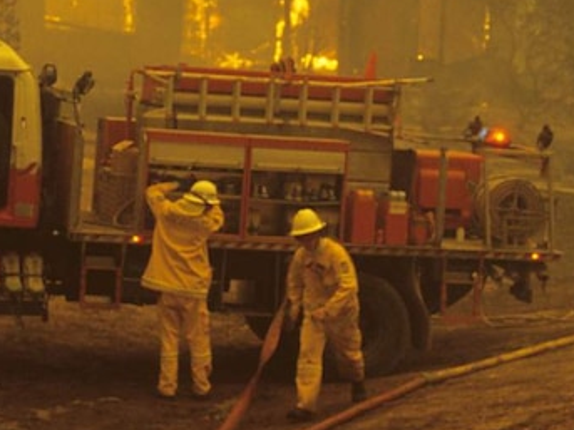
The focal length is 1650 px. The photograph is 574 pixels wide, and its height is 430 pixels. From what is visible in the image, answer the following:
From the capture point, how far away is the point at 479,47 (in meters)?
52.7

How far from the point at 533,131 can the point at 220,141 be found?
104ft

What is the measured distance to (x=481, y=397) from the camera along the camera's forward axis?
1223cm

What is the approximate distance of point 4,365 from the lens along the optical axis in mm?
14462

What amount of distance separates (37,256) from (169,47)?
45.8 metres

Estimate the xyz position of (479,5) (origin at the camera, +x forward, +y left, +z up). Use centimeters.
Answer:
(5152, -606, 658)

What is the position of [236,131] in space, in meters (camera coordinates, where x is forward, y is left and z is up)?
(13.79, 0.42, 0.70)

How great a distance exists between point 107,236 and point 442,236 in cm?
290

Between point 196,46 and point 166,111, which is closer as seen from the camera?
point 166,111

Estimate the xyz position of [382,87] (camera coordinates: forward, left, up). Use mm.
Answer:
(13989, -812, 1082)

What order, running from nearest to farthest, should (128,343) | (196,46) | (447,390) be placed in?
(447,390)
(128,343)
(196,46)

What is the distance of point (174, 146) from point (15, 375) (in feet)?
7.96

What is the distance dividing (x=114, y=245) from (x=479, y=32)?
130 ft

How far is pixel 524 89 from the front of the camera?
4855cm

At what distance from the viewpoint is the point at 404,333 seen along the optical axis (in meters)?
14.1

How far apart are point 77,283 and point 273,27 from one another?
5008 centimetres

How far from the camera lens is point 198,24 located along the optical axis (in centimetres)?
6070

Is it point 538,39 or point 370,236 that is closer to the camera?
point 370,236

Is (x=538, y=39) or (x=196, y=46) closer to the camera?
(x=538, y=39)

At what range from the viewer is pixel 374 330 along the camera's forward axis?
46.4 feet

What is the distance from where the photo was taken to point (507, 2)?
4878cm

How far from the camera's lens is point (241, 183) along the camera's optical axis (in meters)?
13.6

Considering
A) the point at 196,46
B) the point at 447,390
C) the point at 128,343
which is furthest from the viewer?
the point at 196,46
